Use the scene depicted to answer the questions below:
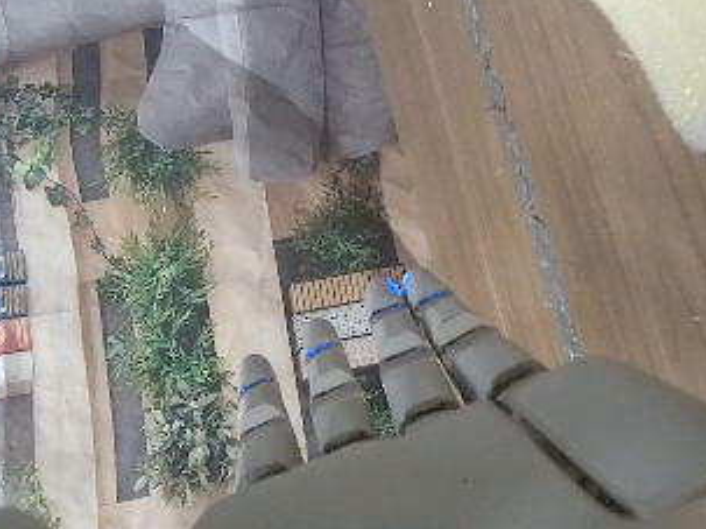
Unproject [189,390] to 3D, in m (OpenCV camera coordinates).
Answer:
(-0.164, 0.117, 0.504)

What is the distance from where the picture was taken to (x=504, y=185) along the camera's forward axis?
1.142ft

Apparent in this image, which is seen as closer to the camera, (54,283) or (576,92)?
(576,92)

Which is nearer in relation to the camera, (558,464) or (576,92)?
(558,464)

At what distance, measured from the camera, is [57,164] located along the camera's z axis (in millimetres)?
554

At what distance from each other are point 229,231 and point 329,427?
44.7cm

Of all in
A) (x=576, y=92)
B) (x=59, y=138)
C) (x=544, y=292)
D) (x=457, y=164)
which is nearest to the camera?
(x=576, y=92)

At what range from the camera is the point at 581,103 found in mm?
243

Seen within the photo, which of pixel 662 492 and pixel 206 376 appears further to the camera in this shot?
pixel 206 376

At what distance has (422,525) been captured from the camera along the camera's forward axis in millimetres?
64

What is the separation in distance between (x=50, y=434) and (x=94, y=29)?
40.4 centimetres

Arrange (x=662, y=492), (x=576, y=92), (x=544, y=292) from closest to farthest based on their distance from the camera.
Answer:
1. (x=662, y=492)
2. (x=576, y=92)
3. (x=544, y=292)

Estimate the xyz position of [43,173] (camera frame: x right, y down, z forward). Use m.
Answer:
(-0.332, -0.087, 0.551)

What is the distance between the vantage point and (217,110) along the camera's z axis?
56.6 centimetres

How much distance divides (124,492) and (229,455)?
108 millimetres

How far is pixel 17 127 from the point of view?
0.563 metres

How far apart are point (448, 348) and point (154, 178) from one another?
1.632 feet

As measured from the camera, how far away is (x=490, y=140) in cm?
35.5

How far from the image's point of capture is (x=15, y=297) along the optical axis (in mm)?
524

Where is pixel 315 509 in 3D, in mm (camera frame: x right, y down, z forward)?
(-5, 31, 69)

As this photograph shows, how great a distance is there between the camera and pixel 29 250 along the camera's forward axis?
0.534 meters

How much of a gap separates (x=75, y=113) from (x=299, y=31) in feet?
0.839

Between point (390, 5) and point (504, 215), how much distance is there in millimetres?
265
